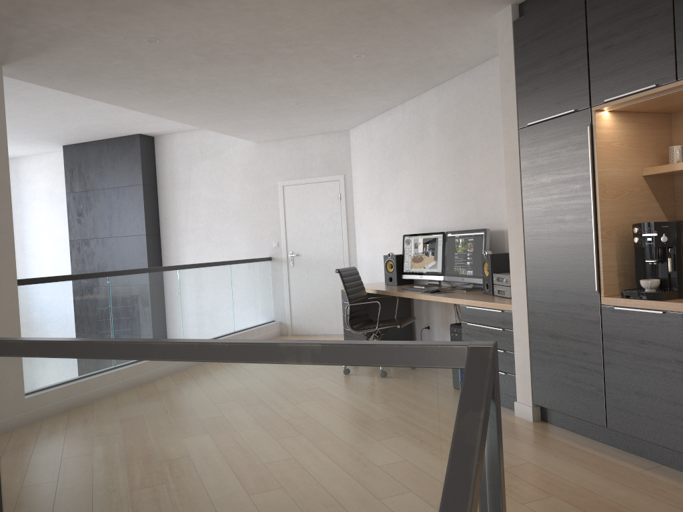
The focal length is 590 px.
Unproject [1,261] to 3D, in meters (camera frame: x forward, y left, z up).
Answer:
(4.34, 2.49, -0.04)

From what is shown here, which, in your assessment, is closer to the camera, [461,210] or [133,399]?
[133,399]

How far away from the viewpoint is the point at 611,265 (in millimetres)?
3277

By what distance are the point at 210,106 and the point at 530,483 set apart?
15.3ft

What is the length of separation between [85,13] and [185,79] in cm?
150

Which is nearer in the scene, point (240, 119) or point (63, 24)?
point (63, 24)

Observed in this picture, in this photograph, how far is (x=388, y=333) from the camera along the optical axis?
629cm

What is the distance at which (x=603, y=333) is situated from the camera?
327 cm

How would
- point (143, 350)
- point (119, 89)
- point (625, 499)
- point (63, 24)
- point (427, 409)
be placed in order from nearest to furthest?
point (427, 409) → point (143, 350) → point (625, 499) → point (63, 24) → point (119, 89)

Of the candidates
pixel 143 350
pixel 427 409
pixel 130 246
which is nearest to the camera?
pixel 427 409

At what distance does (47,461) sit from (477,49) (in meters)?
4.16

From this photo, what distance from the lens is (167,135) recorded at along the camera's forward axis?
8809mm

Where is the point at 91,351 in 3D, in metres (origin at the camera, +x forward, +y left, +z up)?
(1.62, 0.69, -0.26)

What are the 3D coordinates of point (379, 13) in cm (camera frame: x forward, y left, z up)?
(382, -24, 157)

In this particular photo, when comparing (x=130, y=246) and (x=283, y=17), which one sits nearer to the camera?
(x=283, y=17)

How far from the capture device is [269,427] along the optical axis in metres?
1.44

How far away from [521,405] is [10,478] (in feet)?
10.1

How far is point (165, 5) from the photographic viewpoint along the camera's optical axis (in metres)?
3.51

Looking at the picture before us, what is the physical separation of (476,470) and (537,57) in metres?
3.21

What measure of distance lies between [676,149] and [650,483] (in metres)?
1.76

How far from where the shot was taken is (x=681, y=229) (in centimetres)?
298

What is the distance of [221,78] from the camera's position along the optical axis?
506 cm

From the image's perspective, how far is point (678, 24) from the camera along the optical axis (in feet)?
9.02
